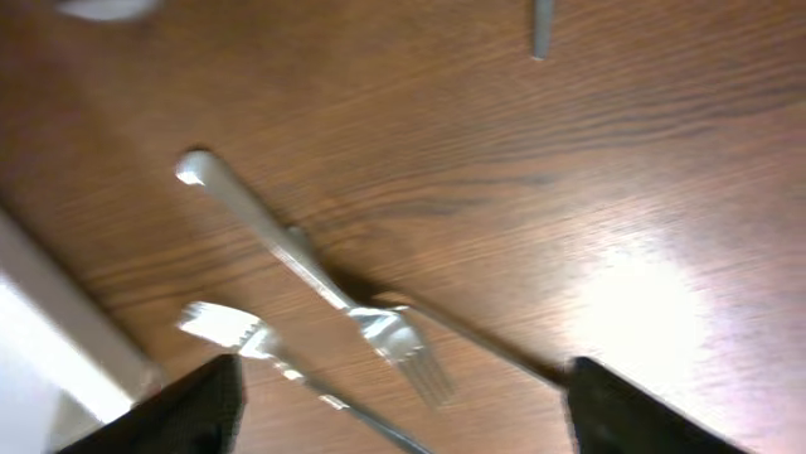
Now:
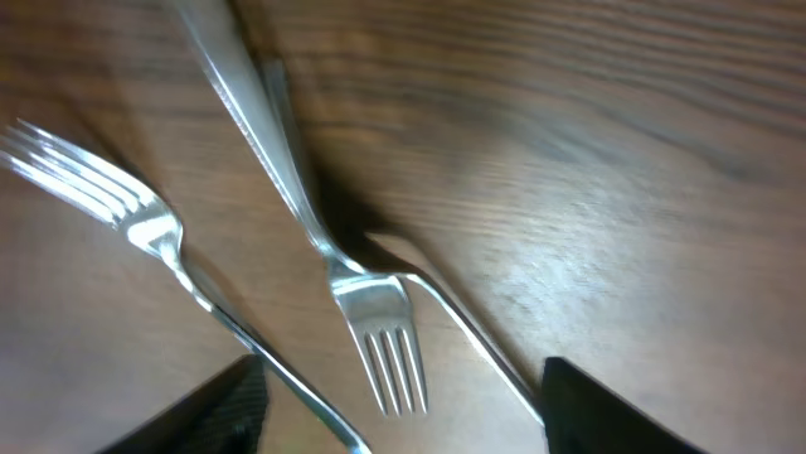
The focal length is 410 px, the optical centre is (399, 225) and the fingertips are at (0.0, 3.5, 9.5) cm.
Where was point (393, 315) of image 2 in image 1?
[410, 342]
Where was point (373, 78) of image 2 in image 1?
[342, 215]
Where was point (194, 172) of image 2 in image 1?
[274, 298]
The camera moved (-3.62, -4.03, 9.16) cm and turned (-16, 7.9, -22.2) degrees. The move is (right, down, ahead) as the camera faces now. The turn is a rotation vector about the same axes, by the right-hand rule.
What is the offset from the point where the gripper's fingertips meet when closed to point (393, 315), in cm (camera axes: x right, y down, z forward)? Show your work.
In image 1: (410, 342)
Lens distortion: small
Without the rotation = (410, 342) rotated by (16, -7.9, 22.2) degrees = (333, 213)
Parallax in y = 213 - 315 = -102 px
Pixels from centre = 213 - 225 = -12 px
Depth = (focal length × move down - pixels from centre × move ahead) / parallax = (410 × (-4.03) - (-12) × 9.16) / (-102) = (-1652.3 - (-109.92)) / (-102) = -1542.38 / (-102) = 15.1 cm
Right of the camera = (x - centre x) × depth / focal length = (393 - 399) × 15.1 / 410 = -0.2 cm
Down from the camera = (y - centre y) × depth / focal length = (315 - 225) × 15.1 / 410 = 3.3 cm
Offset = (right, down, depth) - fingertips = (-0.2, 3.3, 15.1) - (0.0, 3.5, 9.5) = (-0.2, -0.2, 5.6) cm
Would the fingertips close on that exact spot? no
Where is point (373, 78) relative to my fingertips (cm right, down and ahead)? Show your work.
In image 1: (342, 215)
Lens distortion: small
Without the rotation = (342, 215) rotated by (16, -7.9, 22.2) degrees = (311, 63)
Parallax in x = 311 - 373 = -62 px
Pixels from centre = 311 - 399 = -88 px
Depth = (focal length × move right - pixels from centre × move ahead) / parallax = (410 × (-3.62) - (-88) × 9.16) / (-62) = (-1484.2 - (-806.08)) / (-62) = -678.12 / (-62) = 10.9 cm
Right of the camera = (x - centre x) × depth / focal length = (373 - 399) × 10.9 / 410 = -0.7 cm
Down from the camera = (y - centre y) × depth / focal length = (78 - 225) × 10.9 / 410 = -3.9 cm
Offset = (right, down, depth) - fingertips = (-0.7, -3.9, 10.9) - (0.0, 3.5, 9.5) = (-0.7, -7.4, 1.4) cm
Would the fingertips close on that exact spot? no
